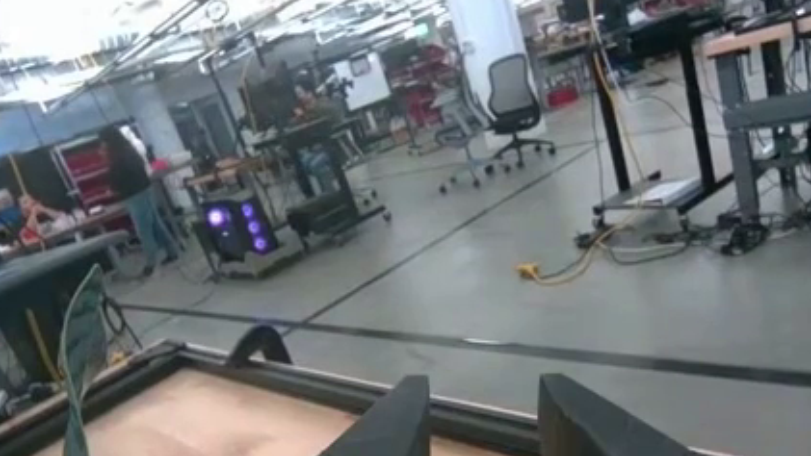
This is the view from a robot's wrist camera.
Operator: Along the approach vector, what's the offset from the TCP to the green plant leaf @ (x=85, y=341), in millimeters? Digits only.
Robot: 73
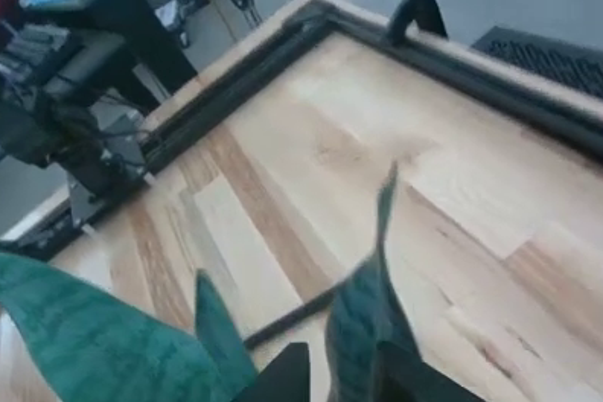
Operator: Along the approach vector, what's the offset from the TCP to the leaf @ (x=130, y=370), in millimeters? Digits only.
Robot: 38
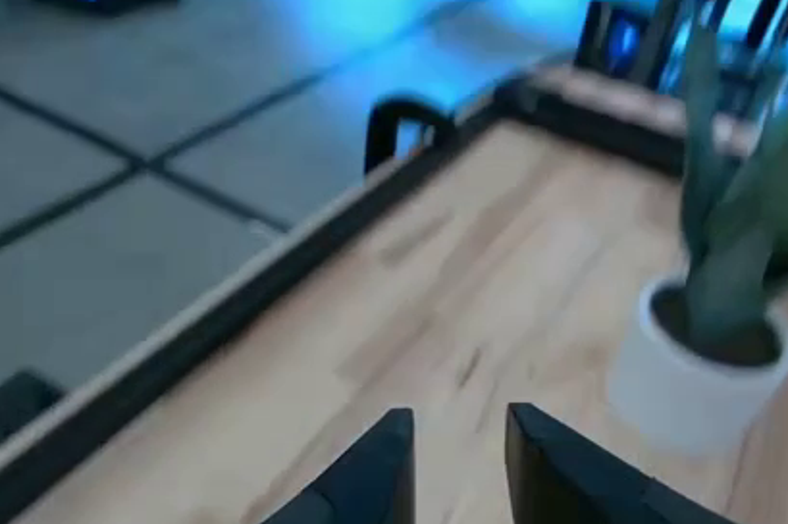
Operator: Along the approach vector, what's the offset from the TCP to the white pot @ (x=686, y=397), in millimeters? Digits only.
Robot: 228
